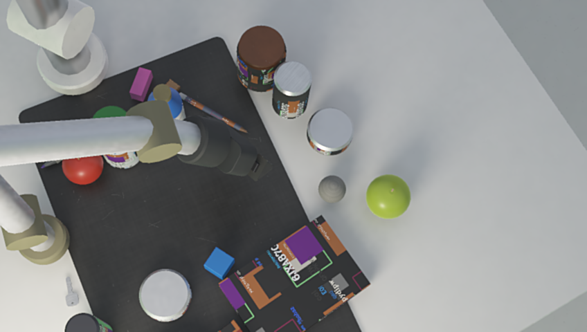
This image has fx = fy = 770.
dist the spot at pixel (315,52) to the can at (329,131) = 0.18m.
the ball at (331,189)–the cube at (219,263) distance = 0.23m.
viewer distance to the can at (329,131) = 1.39m.
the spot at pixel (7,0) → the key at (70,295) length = 0.59m.
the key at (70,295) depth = 1.31m.
